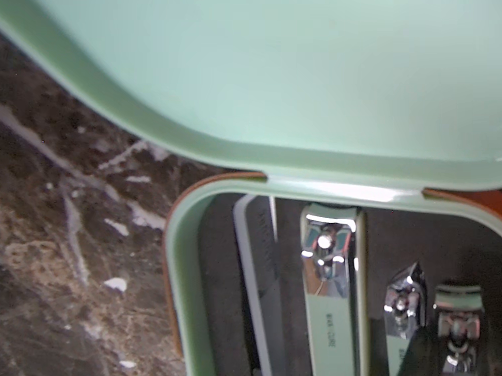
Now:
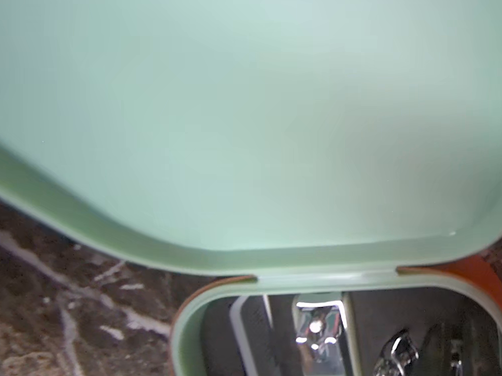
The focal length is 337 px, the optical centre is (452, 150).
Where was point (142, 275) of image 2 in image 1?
[150, 167]
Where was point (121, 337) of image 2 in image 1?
[127, 233]
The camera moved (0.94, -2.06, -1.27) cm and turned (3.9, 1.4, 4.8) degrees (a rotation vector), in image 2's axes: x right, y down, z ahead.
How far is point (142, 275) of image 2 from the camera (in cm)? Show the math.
Same point in image 1: (150, 167)
Lens distortion: small, but non-square pixels can throw off triangulation
Estimated depth ≈ 11.9 cm
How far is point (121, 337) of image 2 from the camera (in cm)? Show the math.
Same point in image 1: (127, 233)
Lens distortion: small, but non-square pixels can throw off triangulation
Estimated depth ≈ 12.5 cm
